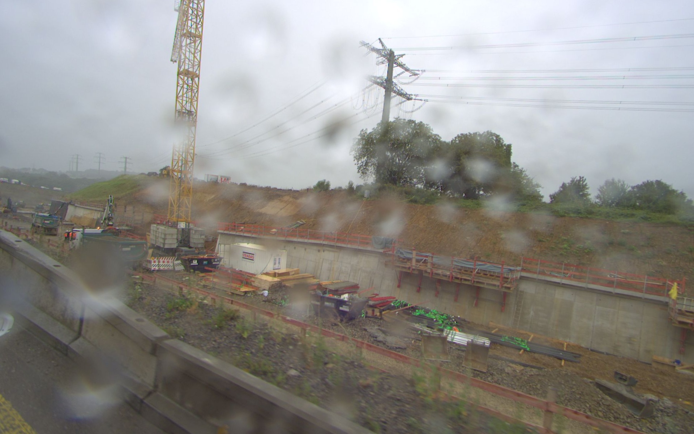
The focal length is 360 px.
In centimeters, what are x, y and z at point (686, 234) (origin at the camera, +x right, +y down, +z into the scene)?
(2860, 65, 3022)

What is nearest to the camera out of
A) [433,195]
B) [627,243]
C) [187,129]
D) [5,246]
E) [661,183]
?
[5,246]

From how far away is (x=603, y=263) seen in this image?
95.5 ft

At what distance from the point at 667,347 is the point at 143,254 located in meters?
39.5

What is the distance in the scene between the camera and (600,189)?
2499 inches

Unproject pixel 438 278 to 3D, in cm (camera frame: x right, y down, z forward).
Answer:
(807, 443, 3177)

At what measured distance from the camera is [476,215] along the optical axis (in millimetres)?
40048

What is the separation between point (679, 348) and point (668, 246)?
1034cm

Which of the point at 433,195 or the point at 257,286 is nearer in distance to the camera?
the point at 257,286

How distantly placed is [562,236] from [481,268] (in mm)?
9878

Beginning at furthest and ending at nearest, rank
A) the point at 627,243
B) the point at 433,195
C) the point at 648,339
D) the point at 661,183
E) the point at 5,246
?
the point at 661,183
the point at 433,195
the point at 627,243
the point at 648,339
the point at 5,246

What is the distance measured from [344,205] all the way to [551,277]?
2967cm

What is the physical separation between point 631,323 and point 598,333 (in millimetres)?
2065

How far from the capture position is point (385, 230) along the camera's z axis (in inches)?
1653

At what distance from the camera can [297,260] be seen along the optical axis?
4213cm

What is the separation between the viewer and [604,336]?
24.9 metres

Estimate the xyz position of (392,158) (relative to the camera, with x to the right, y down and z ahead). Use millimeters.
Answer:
(8107, -12046, 65542)

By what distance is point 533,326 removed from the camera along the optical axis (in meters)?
27.3

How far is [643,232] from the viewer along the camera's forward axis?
31598mm

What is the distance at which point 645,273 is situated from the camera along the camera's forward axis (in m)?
27.1

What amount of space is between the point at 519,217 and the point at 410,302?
1527 cm

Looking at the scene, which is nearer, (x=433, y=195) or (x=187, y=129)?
(x=187, y=129)

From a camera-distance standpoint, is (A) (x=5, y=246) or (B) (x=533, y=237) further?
(B) (x=533, y=237)
